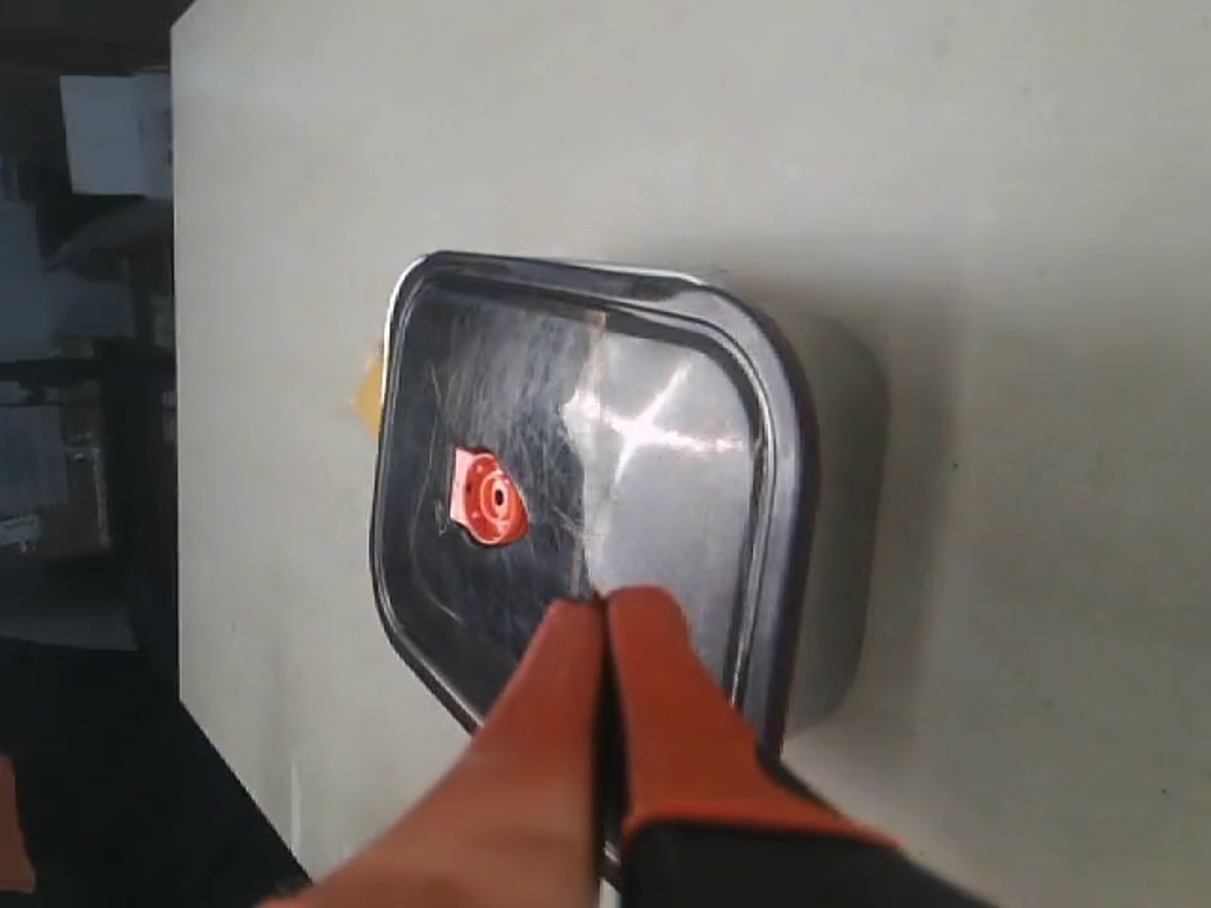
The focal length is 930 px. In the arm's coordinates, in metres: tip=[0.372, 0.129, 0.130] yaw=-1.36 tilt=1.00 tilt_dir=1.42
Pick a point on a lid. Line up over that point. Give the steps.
Lid: at (570, 475)
Going straight down, the gripper lands at: (1175, 554)
Gap right in the image ~ -0.134 m
Gap up in the image ~ 0.007 m
Image right, in the arm's axes = (cos(yaw), sin(yaw)) = (cos(-1.36), sin(-1.36)) = (0.209, -0.978)
Image up, in the arm's axes = (-sin(yaw), cos(yaw)) = (0.978, 0.209)
Move = gap right * image right + gap up * image up = -0.134 * (0.209, -0.978) + 0.007 * (0.978, 0.209) = (-0.021, 0.133) m
Target = tip + move = (0.372, 0.129) + (-0.021, 0.133) = (0.351, 0.262) m
Distance to move = sqrt((-0.021)**2 + 0.133**2) = 0.135 m
Lined up to begin with (within 0.02 m)? 0.135 >= 0.02, so no
